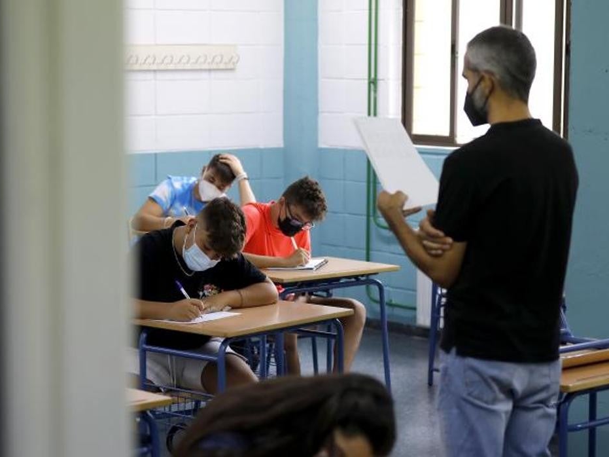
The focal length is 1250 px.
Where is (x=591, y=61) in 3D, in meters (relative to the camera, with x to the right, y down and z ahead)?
(1.00, -0.58, 4.37)

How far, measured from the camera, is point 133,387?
13.6 ft

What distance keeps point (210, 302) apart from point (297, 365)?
54.0 inches

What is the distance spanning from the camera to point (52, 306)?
947mm

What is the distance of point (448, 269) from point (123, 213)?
71.0 inches

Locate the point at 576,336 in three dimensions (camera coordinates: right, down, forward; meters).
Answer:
(0.96, 0.38, 4.40)

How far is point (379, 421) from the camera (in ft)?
4.35

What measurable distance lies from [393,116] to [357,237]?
0.80 metres

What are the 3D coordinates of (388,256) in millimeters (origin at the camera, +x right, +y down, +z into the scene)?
(518, 171, 7679)

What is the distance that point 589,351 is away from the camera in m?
3.69

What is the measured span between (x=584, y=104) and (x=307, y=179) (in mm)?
1709

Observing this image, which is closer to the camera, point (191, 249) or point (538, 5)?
point (191, 249)

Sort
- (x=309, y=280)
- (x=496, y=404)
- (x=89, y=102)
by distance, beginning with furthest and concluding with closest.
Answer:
(x=309, y=280)
(x=496, y=404)
(x=89, y=102)

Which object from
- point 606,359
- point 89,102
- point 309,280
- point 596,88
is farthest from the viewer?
point 309,280

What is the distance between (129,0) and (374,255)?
681 centimetres

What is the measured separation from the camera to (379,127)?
2894 mm

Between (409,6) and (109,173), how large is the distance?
673 cm

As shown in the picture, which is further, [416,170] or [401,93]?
[401,93]

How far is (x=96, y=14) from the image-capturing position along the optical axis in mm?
954

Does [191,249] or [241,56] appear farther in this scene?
[241,56]

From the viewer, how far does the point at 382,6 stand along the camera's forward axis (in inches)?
297

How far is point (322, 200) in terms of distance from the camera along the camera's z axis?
5.71 m

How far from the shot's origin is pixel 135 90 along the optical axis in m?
6.90
